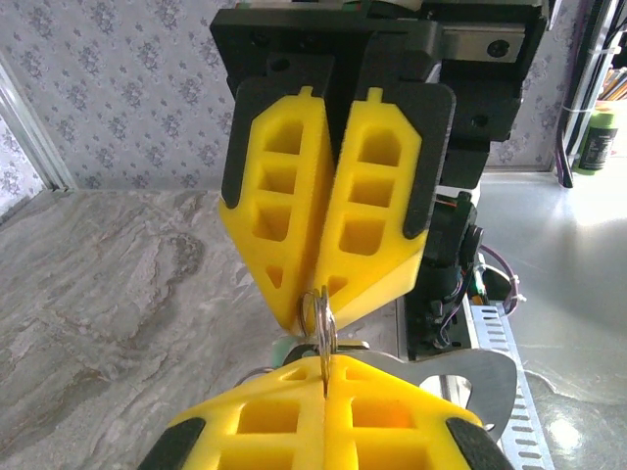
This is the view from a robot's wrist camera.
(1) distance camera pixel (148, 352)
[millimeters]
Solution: 458 millimeters.
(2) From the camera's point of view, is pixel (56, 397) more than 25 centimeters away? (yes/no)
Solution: Yes.
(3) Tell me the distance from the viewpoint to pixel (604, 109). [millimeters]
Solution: 615 millimeters.
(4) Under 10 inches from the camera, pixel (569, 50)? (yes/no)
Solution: No.
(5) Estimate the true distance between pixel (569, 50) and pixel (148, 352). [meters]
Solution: 0.739 meters.
